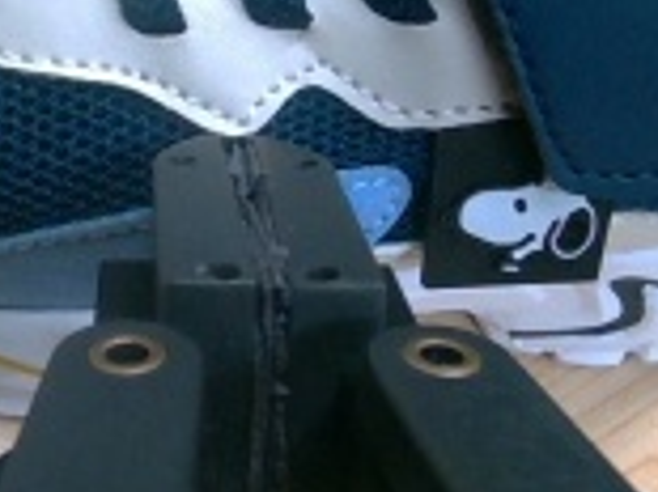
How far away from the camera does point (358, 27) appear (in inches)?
4.27

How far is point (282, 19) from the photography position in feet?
0.35

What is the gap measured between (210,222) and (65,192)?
24 millimetres

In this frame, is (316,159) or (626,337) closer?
(316,159)

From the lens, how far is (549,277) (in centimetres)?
12.6

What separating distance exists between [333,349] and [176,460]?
2.5 cm

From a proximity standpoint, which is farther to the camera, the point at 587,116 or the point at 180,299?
the point at 587,116

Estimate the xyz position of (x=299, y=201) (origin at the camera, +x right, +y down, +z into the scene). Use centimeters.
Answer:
(-0.3, -0.4, 9.3)

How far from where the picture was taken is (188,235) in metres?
0.09

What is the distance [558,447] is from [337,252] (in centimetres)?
2.7

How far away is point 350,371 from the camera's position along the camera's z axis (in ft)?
0.28

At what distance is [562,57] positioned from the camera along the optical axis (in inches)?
4.09

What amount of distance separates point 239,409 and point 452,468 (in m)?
0.03

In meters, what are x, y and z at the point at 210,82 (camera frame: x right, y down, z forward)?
(-0.014, -0.019, 0.107)

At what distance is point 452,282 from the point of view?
12.3cm

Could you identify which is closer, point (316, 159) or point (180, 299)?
point (180, 299)

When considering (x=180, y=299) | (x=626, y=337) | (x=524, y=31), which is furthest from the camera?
(x=626, y=337)

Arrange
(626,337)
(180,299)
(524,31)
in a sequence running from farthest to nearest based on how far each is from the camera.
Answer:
(626,337) > (524,31) > (180,299)

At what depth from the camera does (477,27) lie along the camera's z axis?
0.11 metres

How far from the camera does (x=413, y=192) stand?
0.12 meters

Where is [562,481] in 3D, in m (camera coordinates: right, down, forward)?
(0.015, 0.016, 0.065)
